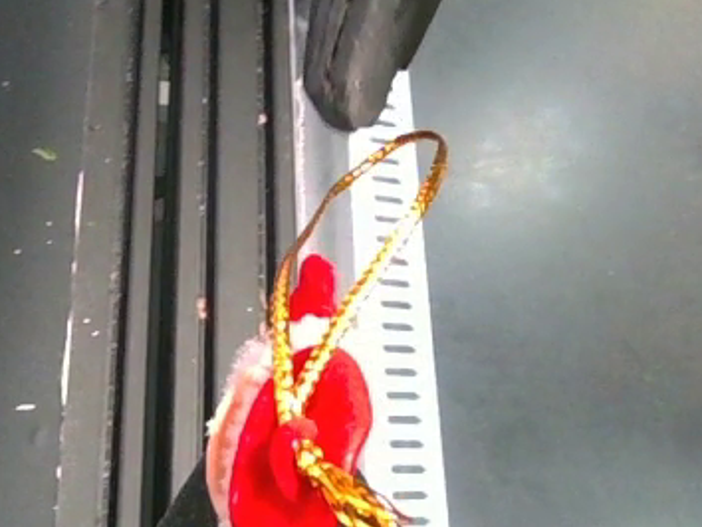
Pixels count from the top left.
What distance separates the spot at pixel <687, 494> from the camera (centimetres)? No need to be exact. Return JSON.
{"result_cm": 43}

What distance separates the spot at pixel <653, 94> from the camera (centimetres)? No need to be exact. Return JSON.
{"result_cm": 52}

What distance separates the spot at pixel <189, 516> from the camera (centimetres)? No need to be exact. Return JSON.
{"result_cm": 7}

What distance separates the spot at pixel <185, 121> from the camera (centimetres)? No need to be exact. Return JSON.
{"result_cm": 37}

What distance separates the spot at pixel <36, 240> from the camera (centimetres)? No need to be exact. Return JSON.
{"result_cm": 32}

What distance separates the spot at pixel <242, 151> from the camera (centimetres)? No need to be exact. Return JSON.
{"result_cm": 37}

